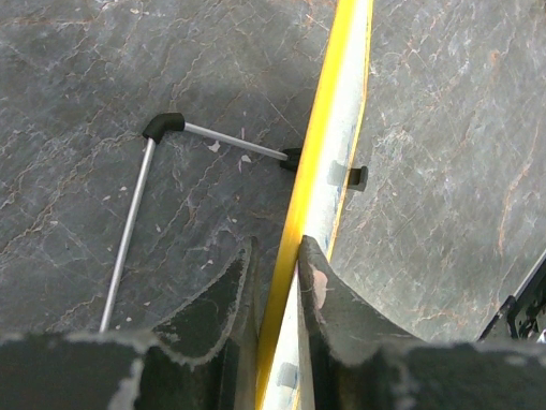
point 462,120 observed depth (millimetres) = 463
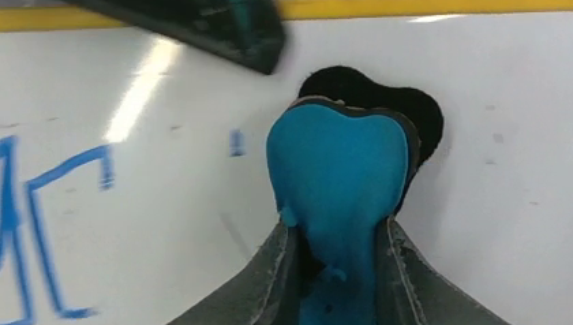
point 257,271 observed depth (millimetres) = 109
